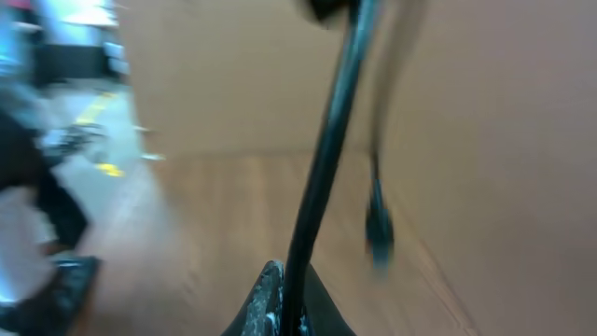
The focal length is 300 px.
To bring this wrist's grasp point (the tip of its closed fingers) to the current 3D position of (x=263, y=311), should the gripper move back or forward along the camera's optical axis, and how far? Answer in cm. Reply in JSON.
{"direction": "back", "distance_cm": 3.1}

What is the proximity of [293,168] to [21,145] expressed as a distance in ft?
2.40

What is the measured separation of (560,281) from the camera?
42.6 cm

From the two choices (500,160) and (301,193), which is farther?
(301,193)

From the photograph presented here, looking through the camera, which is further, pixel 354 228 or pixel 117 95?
pixel 117 95

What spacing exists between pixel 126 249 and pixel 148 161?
0.36m

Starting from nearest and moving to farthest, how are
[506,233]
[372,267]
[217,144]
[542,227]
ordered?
[542,227] → [506,233] → [372,267] → [217,144]

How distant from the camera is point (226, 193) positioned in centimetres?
85.8

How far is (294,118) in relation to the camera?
3.285 ft

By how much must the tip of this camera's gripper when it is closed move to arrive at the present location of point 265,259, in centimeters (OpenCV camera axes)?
(-6.8, 17.6, 58.8)

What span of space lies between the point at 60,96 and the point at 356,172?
3551mm

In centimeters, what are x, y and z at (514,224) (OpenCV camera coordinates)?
(36.3, 9.6, 49.7)

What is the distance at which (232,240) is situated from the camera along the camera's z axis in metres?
0.72

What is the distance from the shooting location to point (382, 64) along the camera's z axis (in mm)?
927

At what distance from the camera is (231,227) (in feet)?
2.48

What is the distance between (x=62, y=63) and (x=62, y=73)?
11.5 centimetres

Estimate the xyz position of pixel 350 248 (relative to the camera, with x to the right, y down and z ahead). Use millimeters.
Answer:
(132, 199, 732)

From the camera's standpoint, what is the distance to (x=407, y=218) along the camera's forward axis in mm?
828

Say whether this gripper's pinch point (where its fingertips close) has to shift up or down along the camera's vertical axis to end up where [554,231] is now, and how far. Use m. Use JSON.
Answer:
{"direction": "down", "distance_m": 0.060}

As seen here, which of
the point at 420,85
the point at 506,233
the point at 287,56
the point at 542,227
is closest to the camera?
the point at 542,227

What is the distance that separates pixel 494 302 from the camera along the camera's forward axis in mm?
537

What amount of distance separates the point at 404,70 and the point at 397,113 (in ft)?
0.40

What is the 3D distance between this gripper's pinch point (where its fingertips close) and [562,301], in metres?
0.52

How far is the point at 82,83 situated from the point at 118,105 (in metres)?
0.75

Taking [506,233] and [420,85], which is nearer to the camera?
[506,233]

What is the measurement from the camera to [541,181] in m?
0.45

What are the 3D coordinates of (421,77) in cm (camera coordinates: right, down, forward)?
(31.9, -22.5, 76.5)
